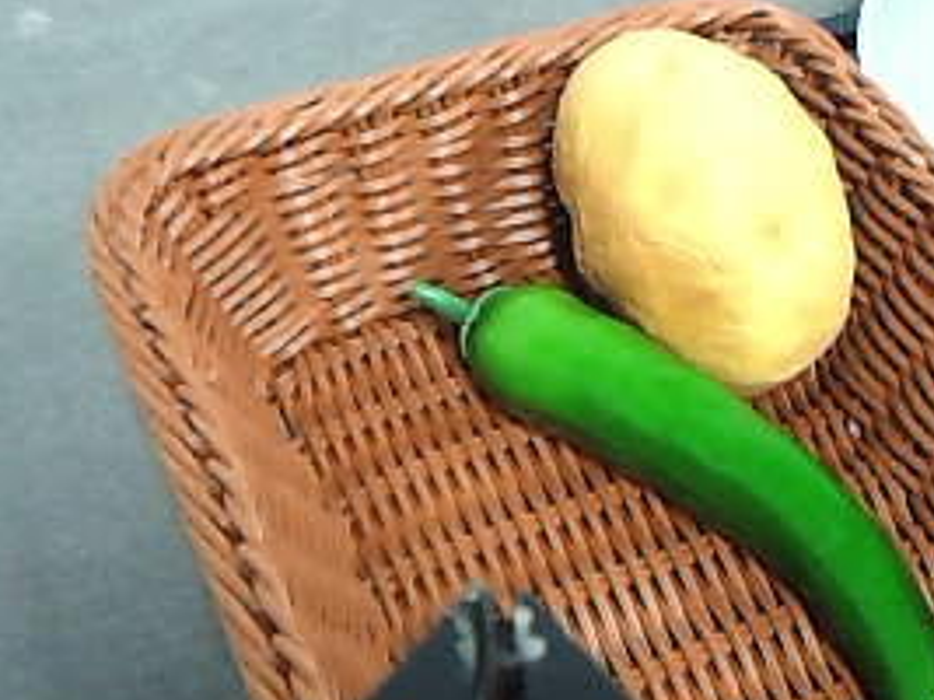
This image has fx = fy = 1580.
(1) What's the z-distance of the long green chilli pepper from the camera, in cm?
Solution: 35.1
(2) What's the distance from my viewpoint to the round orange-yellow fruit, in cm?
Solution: 36.0
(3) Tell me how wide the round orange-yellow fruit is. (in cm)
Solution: 8.4
